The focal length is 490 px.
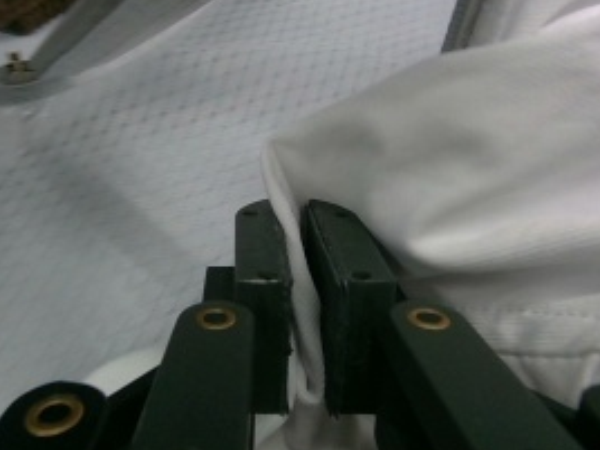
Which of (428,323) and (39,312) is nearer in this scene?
(428,323)

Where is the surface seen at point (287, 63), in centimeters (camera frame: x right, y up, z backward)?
(-0.5, 6.0, -17.8)

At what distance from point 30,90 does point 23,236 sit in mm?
61

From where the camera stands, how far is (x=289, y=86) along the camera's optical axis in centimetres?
17.4

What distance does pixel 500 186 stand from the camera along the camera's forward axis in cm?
9.4

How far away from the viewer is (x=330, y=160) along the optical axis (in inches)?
3.78

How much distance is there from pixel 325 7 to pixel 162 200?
0.343 feet

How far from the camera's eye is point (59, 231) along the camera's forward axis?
5.35 inches

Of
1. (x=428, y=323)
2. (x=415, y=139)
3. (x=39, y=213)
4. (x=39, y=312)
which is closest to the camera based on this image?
(x=428, y=323)

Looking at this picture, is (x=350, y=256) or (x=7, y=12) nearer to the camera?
(x=350, y=256)

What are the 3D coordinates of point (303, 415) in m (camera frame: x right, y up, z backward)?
(0.000, -0.035, -0.090)

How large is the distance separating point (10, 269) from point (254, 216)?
0.252 feet

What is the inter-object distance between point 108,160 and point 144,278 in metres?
0.049

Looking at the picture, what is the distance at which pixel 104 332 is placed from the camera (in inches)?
4.51

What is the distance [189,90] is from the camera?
170 mm

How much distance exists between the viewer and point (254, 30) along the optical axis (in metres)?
0.185

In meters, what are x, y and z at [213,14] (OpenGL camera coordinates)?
(-0.034, 0.083, -0.188)

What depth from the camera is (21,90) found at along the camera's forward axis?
0.162 m

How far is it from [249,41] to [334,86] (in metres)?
0.039

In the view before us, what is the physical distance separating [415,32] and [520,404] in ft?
0.541

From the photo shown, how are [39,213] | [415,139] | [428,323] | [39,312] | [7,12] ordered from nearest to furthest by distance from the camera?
[428,323] → [415,139] → [39,312] → [39,213] → [7,12]

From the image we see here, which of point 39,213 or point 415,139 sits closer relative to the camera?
point 415,139

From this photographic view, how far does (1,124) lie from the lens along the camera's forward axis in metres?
0.158
